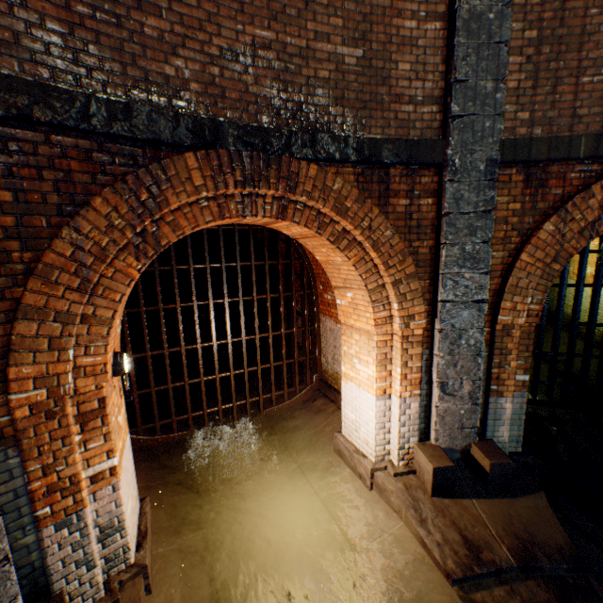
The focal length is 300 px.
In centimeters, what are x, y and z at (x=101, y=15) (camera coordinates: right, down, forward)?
(-165, -236, 249)

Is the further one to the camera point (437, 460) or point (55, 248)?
point (437, 460)

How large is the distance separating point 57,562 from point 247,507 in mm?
2483

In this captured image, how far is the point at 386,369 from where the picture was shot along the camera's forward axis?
4.41m

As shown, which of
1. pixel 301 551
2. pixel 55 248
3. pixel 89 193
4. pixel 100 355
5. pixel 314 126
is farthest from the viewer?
pixel 301 551

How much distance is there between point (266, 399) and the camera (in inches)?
296

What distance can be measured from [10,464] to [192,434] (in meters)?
3.96

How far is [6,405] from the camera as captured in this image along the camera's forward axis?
94.3 inches

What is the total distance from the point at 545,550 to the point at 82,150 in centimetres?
632

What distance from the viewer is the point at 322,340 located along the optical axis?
279 inches

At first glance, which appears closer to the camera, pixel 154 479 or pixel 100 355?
pixel 100 355

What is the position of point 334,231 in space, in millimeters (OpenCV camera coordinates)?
(424, -890, 3824)

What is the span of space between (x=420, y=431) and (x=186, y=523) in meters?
3.64

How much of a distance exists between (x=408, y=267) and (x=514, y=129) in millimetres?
2238

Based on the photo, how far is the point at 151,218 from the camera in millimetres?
2789

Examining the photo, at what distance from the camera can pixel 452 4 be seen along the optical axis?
3.54 meters

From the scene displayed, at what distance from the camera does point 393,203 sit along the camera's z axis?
395cm

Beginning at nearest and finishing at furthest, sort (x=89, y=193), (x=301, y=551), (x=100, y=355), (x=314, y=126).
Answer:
1. (x=89, y=193)
2. (x=100, y=355)
3. (x=314, y=126)
4. (x=301, y=551)

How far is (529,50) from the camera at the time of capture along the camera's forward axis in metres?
3.75

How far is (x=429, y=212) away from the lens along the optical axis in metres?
4.04

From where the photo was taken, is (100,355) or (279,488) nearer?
(100,355)

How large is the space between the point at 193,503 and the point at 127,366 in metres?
2.71

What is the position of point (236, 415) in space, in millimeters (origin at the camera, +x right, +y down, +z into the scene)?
(-1421, 2464, 6543)
